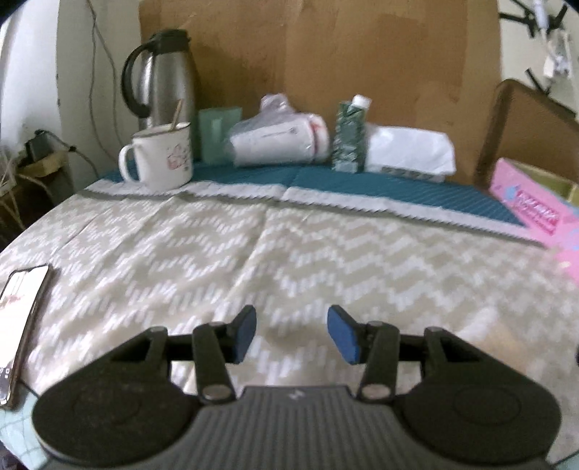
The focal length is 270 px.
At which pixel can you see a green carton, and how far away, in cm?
[349,137], 39.5 cm

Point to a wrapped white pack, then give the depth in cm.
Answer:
(408, 152), 38.3 cm

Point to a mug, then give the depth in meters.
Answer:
(159,157), 0.303 meters

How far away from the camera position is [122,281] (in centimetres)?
18.5

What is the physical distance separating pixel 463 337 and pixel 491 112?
1.641ft

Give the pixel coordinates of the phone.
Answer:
(20, 325)

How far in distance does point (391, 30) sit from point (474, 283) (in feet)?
1.470

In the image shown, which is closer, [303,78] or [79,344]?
[79,344]

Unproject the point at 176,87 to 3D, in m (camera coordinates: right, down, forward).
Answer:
(-0.203, -0.272, 0.362)

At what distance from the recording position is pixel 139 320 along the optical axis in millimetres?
158

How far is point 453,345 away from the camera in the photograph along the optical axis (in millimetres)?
75

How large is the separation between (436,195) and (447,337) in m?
0.344

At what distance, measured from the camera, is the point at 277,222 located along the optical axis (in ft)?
0.881

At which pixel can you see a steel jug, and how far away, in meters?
[167, 79], 0.346 meters

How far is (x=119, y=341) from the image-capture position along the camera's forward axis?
0.142 metres

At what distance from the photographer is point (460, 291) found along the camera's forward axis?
0.194 metres

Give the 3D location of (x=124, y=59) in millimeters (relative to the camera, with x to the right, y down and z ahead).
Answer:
(-388, -426, 399)

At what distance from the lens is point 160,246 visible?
0.225 meters

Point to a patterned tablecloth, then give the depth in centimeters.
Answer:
(275, 253), 22.6 centimeters

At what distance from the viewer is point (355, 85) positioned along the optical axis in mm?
423

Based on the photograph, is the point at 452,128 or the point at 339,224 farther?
the point at 452,128

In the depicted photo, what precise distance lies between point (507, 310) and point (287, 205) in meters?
0.250

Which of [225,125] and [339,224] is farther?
[225,125]
